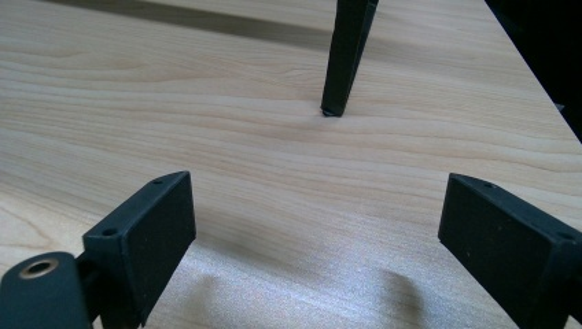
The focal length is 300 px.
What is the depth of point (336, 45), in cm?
18.3
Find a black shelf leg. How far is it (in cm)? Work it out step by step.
Location: (346, 58)
Opposite edges: (330, 54), (360, 59)
Apparent size = sqrt((360 - 330)**2 + (59 - 54)**2) = 30 px
Actual size ~ 1.9 cm
Depth = focal length * actual size / apparent size = 300 * 1.9 / 30 = 19.0 cm
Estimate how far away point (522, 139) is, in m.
0.221
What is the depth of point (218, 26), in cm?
30.7
